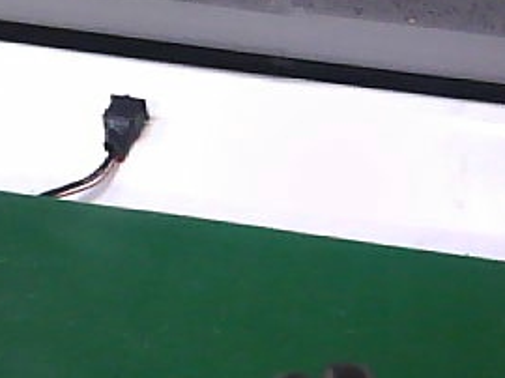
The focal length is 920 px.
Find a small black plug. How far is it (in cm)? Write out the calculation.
Position in the image: (124, 118)
Opposite edges: (108, 150), (134, 98)
Size in pixels = sqrt((134 - 108)**2 + (150 - 98)**2) = 58 px
Physical size ~ 3.5 cm
Distance from the camera = focal length * physical size / size in pixels = 920 * 3.5 / 58 = 55.5 cm
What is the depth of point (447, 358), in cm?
34.3
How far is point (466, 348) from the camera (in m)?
0.34
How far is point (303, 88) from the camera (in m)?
0.55
